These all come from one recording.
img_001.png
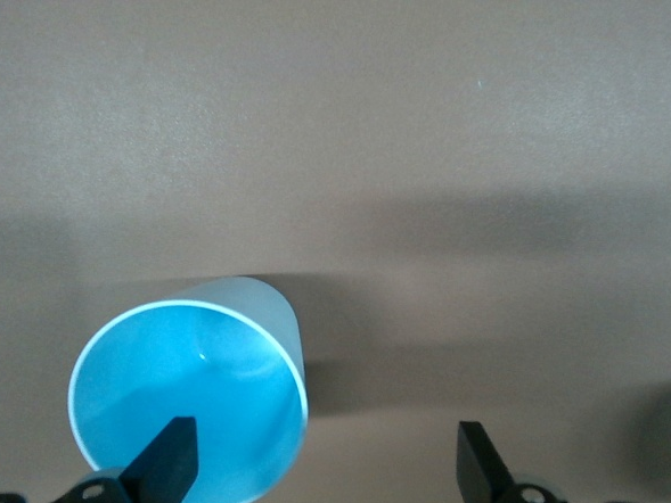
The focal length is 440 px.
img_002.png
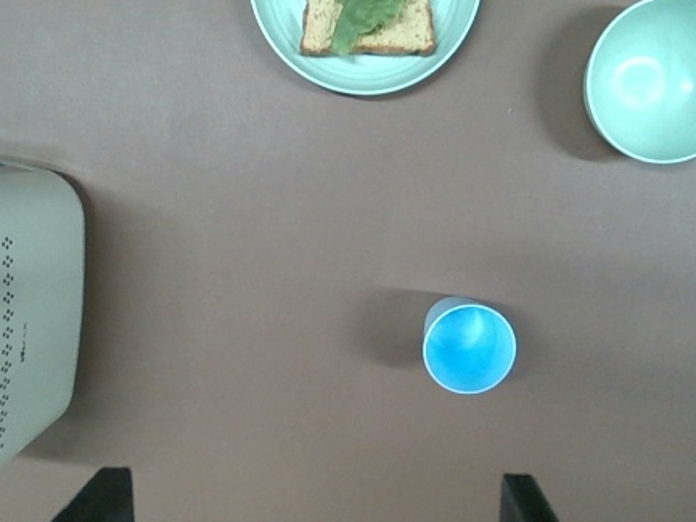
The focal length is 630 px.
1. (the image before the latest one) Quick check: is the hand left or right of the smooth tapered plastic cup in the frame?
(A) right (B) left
A
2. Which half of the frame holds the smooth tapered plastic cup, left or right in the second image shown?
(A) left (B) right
B
